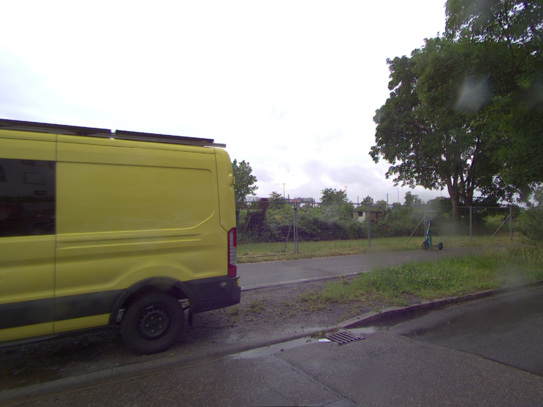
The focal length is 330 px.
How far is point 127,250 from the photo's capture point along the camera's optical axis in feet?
12.6

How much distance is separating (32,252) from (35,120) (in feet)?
4.25

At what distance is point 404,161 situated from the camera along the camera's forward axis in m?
33.1

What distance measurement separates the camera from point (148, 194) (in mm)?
3948

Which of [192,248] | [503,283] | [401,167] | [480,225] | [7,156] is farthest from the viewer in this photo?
[401,167]

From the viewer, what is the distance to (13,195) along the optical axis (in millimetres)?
3407

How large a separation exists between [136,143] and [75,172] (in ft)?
2.20

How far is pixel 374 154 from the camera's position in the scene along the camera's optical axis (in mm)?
30457

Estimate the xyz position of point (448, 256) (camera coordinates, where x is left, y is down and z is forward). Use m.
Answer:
(-5.10, 1.46, 9.37)

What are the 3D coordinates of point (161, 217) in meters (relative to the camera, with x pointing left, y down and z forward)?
(1.28, 0.16, 4.00)

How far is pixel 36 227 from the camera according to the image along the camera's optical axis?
3.50m

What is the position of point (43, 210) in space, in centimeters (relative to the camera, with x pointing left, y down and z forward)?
(228, 7, 349)

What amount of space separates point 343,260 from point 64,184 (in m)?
7.74

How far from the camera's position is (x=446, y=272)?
7462mm

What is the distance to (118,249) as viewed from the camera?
3.81 m

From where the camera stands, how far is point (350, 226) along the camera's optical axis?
23.2 metres

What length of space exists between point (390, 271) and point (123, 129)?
6.07m

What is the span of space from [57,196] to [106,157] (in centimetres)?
60

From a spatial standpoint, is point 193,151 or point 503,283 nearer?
point 193,151

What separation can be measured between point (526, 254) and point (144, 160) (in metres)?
11.4

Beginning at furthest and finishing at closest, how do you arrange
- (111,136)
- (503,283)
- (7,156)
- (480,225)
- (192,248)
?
1. (480,225)
2. (503,283)
3. (192,248)
4. (111,136)
5. (7,156)

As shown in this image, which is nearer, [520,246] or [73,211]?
[73,211]
